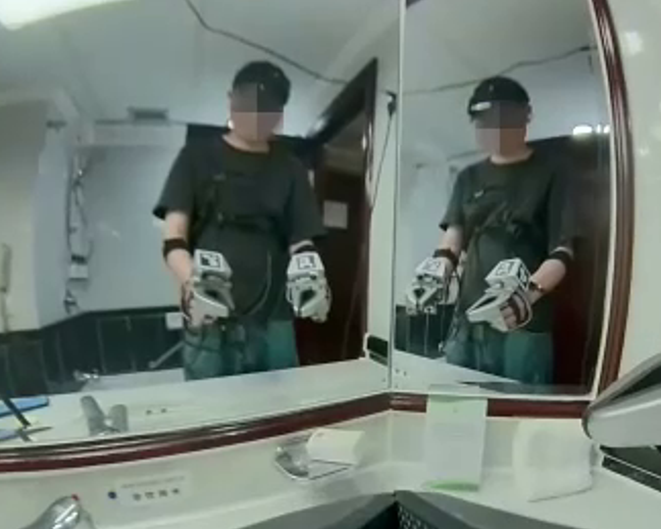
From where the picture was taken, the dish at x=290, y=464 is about 340 millimetres away.
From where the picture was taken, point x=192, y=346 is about 913 millimetres away.
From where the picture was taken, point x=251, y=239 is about 971 millimetres away.
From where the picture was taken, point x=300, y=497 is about 369 millimetres away.
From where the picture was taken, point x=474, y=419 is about 378 millimetres away.
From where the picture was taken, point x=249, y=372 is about 959 millimetres away.
